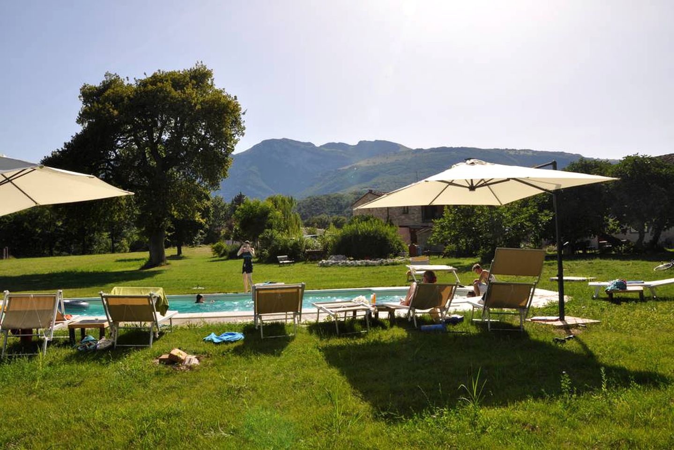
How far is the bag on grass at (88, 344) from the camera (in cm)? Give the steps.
Edges: (77, 345), (97, 345)
Physical size ≈ 26.7 cm
Size in the image = 97 - 77 = 20 px
Focal length ≈ 480 px
Distance from the camera = focal length · physical size / size in the image = 480 · 26.7 / 20 = 640.8 cm
